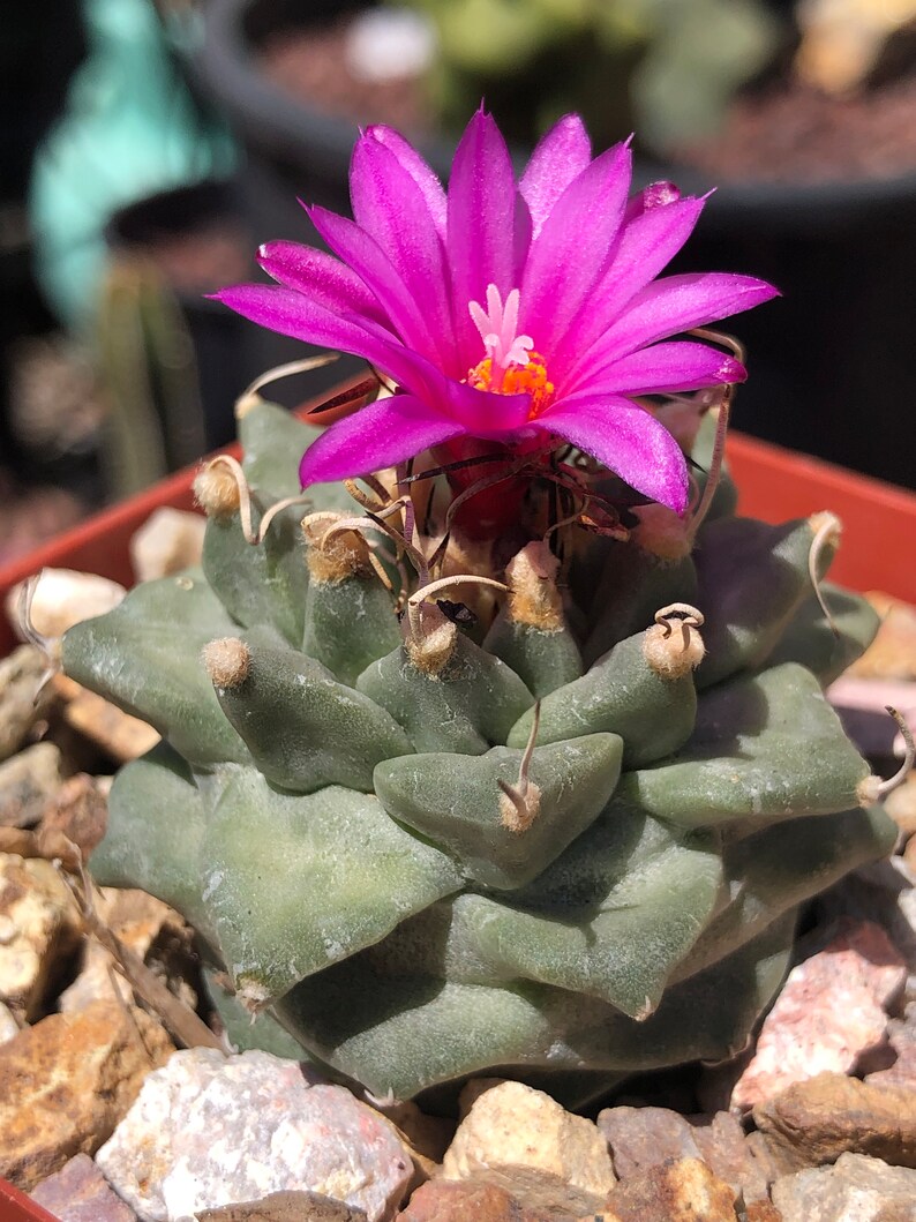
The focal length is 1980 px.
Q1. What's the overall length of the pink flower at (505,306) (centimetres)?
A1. roughly 3.3cm

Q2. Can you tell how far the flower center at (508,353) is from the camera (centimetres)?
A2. roughly 12.2cm

